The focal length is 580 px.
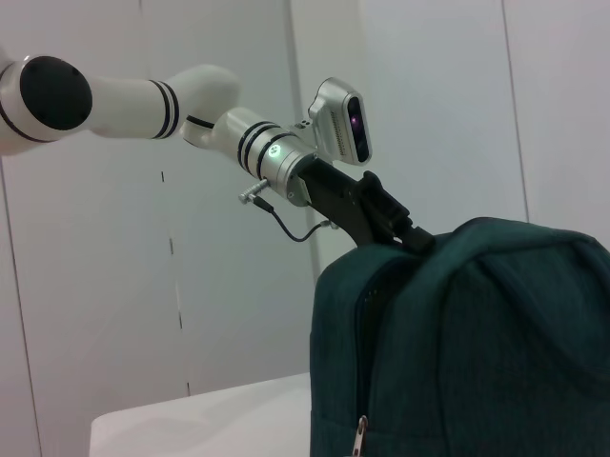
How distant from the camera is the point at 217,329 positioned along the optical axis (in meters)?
1.353

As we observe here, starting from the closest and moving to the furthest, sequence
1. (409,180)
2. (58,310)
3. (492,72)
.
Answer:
1. (492,72)
2. (409,180)
3. (58,310)

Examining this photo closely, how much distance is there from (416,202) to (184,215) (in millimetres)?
621

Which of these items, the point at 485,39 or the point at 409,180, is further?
the point at 409,180

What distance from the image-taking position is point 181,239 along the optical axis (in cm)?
134.8

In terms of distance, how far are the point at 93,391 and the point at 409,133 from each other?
90.8cm

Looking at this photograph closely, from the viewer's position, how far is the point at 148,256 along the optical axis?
4.382ft

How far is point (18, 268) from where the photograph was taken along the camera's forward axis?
50.60 inches

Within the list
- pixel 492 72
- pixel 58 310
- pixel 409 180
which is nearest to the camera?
pixel 492 72

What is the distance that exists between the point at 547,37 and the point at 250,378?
0.990 meters

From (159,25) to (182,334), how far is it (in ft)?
2.426

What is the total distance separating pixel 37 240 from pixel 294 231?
1.883 feet

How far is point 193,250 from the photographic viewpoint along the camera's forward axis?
1351 mm

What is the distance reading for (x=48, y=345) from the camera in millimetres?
1288

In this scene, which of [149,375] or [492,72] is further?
[149,375]

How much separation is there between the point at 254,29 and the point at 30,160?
60.5 centimetres

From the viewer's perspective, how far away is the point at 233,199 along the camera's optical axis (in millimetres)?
1371

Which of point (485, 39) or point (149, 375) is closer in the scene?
point (485, 39)

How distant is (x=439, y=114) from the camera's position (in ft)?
2.825

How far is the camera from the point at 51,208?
4.287 ft

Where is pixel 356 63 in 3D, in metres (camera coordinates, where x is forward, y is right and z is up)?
(1.076, 0.085, 0.311)

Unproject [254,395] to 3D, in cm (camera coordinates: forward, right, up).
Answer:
(71.6, -7.0, -20.5)

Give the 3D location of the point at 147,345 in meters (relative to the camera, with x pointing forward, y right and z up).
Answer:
(1.328, -0.375, -0.263)
